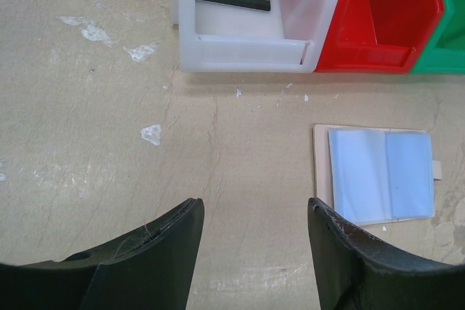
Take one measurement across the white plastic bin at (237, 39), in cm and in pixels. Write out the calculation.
Physical size ≈ 11.7 cm
Edge pixels: (179, 36), (325, 36)
Apparent size = 325 - 179 = 146 px
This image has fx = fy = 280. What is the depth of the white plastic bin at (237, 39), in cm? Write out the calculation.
Distance = focal length · physical size / apparent size = 280 · 11.7 / 146 = 22.4 cm
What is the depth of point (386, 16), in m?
0.31
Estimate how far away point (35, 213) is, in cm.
19.1
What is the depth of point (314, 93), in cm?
28.8
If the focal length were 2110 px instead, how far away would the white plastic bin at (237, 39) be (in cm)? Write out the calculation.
Distance = focal length · physical size / apparent size = 2110 · 11.7 / 146 = 169.1 cm
